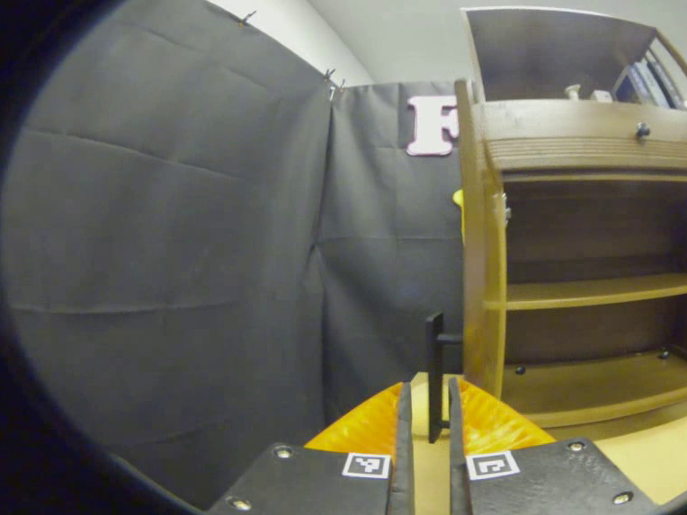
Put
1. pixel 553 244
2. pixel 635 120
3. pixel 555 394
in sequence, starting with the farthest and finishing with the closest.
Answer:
1. pixel 553 244
2. pixel 555 394
3. pixel 635 120

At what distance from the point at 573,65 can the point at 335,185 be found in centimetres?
104.7

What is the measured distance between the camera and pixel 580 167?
13.00 inches

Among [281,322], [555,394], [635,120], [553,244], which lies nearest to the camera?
[635,120]

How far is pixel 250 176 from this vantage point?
2.866 feet

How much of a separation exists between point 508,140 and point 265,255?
776 mm

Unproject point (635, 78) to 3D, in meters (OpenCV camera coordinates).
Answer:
(0.778, -0.594, 0.327)

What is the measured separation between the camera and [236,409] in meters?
0.737

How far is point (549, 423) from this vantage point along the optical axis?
1.043 ft

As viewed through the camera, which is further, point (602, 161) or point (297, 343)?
point (297, 343)

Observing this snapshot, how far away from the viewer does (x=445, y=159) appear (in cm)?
96.3

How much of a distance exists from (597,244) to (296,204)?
100.1cm

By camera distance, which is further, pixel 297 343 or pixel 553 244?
pixel 297 343

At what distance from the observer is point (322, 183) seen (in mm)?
1169

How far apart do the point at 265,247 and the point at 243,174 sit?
27.1cm

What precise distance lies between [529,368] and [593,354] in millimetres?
208

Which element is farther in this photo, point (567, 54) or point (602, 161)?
point (567, 54)

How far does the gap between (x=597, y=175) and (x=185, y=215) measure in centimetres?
93.1

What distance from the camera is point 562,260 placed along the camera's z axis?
0.594 meters

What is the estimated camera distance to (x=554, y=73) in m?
0.580

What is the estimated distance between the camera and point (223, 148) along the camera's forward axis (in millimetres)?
785

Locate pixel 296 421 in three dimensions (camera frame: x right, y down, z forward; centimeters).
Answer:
(-22.2, 68.3, 90.6)

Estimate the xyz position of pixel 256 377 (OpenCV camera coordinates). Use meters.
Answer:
(-0.297, 0.423, 0.815)
